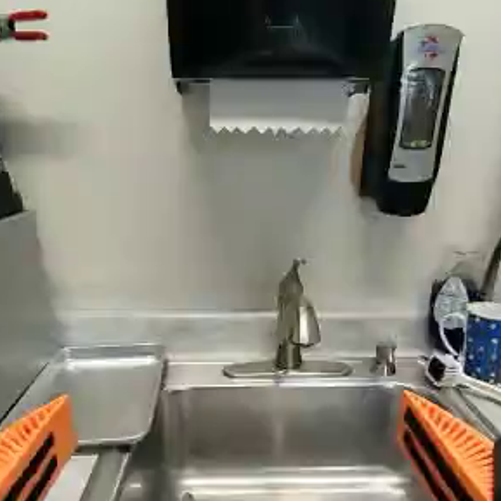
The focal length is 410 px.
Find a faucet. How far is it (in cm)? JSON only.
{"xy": [299, 328], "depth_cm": 60.1}
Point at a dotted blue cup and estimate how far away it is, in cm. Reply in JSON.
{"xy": [491, 323], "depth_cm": 73.7}
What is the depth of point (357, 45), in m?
0.55
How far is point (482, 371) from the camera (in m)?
0.78
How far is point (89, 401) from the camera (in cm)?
74.5
